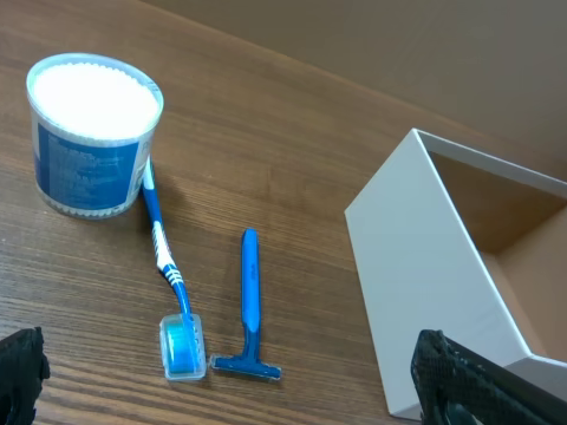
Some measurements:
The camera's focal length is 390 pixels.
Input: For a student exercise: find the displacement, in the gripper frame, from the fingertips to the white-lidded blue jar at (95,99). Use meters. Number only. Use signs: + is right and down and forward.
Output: -0.083, -0.032, 0.168
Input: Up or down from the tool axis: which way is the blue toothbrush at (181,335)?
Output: down
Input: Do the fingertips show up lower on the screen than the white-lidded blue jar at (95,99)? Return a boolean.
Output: True
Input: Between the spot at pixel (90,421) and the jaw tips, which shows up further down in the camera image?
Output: The spot at pixel (90,421)
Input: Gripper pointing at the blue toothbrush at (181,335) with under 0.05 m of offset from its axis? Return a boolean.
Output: False
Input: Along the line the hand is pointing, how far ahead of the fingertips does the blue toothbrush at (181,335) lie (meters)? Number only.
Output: 0.101
